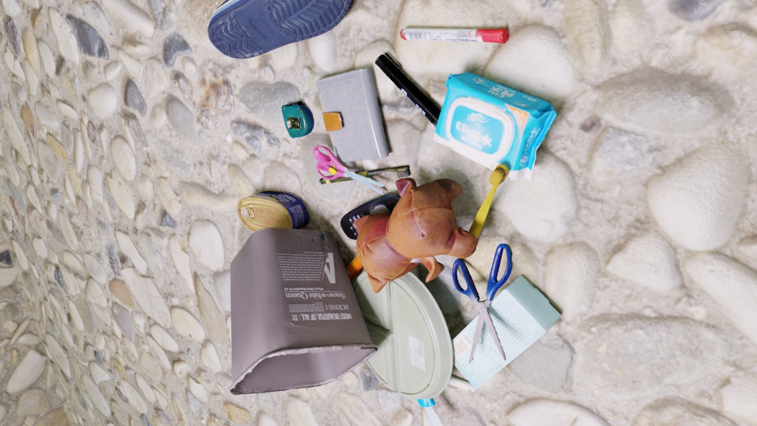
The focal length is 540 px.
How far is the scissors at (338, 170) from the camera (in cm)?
82.6
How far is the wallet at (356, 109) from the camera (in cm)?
80.1
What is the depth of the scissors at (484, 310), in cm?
72.3
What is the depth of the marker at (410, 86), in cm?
72.8
